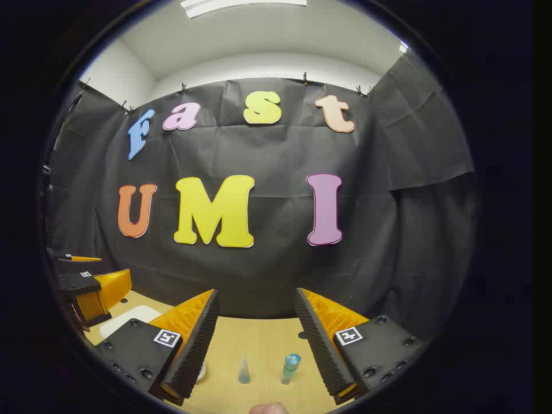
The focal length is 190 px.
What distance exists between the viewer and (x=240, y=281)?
2.346ft

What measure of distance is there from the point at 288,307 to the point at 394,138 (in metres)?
1.070

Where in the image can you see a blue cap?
(293,358)

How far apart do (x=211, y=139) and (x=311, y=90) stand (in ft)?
1.999

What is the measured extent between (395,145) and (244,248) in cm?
93.1

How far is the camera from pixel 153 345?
49 millimetres

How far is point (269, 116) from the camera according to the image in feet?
2.582

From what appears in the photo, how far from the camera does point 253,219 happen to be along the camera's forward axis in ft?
2.429

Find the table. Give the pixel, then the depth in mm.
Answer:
(256, 339), 541 mm

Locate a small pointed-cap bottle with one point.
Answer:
(244, 370)

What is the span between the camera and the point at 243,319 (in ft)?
2.268

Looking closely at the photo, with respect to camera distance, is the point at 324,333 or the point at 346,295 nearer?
the point at 324,333

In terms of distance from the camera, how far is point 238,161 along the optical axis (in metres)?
0.760

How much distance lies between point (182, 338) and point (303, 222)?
0.694 m

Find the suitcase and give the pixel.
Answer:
(127,319)

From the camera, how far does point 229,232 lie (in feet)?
2.402

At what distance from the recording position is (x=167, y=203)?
75.0 centimetres

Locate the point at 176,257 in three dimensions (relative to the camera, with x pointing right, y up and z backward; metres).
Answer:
(-0.435, -0.249, -0.723)

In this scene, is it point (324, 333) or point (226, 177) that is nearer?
point (324, 333)

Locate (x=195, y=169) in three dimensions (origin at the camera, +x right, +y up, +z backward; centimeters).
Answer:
(-34.2, 19.2, -75.9)
